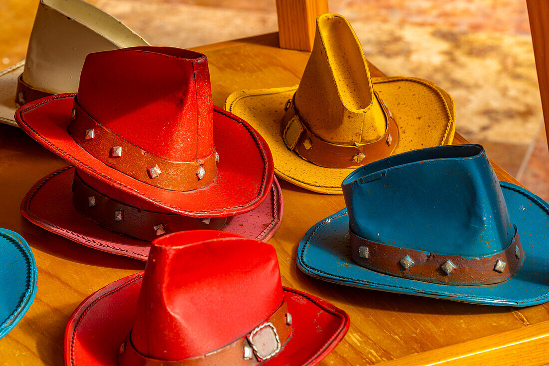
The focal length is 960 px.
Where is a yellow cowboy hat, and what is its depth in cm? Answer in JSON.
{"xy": [344, 112], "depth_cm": 60.9}
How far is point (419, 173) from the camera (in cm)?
50.4
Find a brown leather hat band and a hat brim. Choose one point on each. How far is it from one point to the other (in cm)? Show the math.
Brown leather hat band: at (438, 263), depth ≈ 51.3 cm
Hat brim: at (102, 239), depth ≈ 55.4 cm
Offset in the image plane ≈ 18.8 cm
Depth offset = 55.4 - 51.3 = 4.1 cm
Total distance = √(offset in the image plane² + depth offset²) = √(18.8² + 4.1²) = 19.2 cm
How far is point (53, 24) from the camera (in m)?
0.653
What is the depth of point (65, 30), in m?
0.651
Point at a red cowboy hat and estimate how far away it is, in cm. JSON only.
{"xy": [139, 217], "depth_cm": 54.9}
